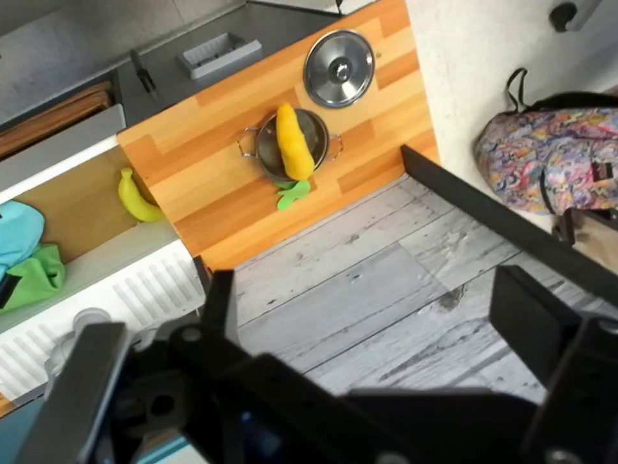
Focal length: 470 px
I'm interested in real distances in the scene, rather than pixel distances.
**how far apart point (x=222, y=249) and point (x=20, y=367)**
0.318 m

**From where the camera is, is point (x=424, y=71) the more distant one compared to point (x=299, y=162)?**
Yes

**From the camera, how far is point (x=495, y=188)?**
1.359 m

